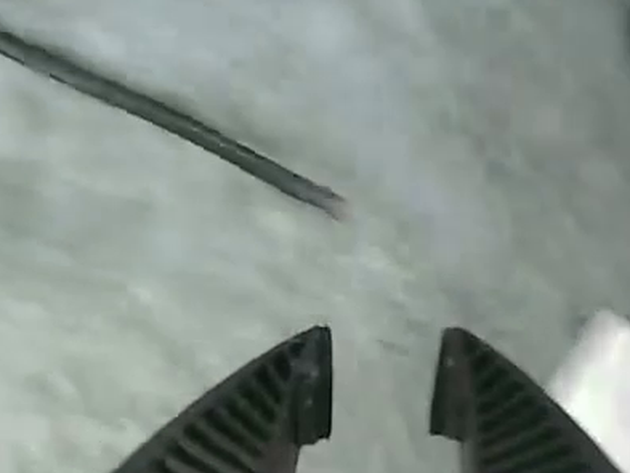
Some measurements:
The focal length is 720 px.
How distant is the surface at x=244, y=295 from the surface at x=42, y=363 (inches)? A rough figure will do. Write numbers in words.
=> Two inches.
Estimate how far from the lens the surface at x=287, y=209 is. In inches, please. A rough figure will do. Write numbers in words.
=> Seven inches.
Is it more than 3.3 inches from the camera to the surface at x=359, y=146?
=> Yes.
Need depth of the surface at x=244, y=295 from the camera. In inches, please. A rough figure will do. Write numbers in words.
=> Seven inches.
Give me the range from the camera to the surface at x=130, y=119. In inches, please. A rough figure will do. Write numbers in words.
=> Seven inches.
Camera distance of the surface at x=42, y=363 (inches)? A rough figure will do. Write numbers in words.
=> Eight inches.
